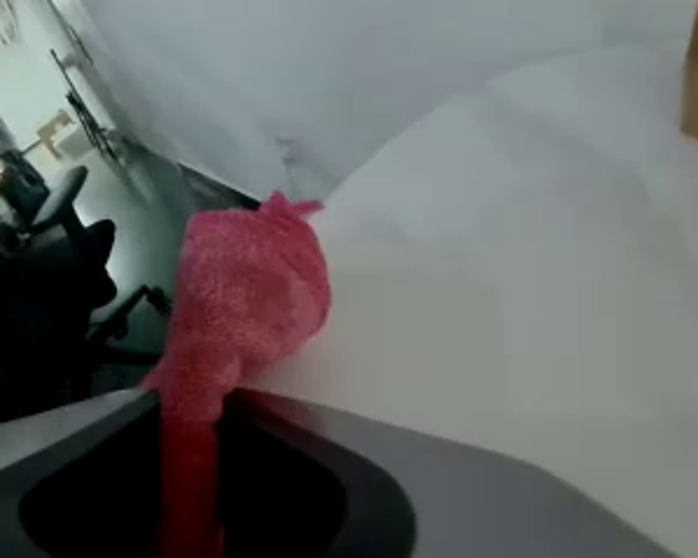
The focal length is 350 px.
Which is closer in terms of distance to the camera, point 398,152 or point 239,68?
point 398,152

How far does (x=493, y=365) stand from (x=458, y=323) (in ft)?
0.074

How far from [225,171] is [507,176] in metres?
1.350

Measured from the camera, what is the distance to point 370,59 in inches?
21.91

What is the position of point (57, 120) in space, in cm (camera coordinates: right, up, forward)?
(-240.5, 133.0, 206.5)

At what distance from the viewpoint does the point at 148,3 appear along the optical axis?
75.4 centimetres

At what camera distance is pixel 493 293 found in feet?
0.538

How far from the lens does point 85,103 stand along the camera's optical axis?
204.3cm

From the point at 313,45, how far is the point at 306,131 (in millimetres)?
245

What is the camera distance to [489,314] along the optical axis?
6.23 inches

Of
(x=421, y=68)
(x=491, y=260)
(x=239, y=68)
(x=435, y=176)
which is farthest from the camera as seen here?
(x=239, y=68)

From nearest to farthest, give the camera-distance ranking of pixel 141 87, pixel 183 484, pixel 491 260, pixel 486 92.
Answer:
pixel 183 484 → pixel 491 260 → pixel 486 92 → pixel 141 87

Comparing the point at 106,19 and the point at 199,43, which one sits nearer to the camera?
the point at 199,43

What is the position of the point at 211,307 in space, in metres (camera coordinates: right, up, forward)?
(-0.039, -0.009, 0.098)

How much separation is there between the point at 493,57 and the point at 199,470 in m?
0.540

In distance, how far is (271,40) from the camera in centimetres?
64.3

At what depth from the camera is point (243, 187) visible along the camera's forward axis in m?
1.360

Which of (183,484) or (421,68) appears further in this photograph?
(421,68)

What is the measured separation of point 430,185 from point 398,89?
1.477 ft

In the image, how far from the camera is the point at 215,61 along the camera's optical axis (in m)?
0.815

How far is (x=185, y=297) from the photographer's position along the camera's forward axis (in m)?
0.098

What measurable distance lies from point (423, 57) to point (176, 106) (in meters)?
1.152

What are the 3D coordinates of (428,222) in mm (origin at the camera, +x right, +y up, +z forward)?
(43, 28, 195)
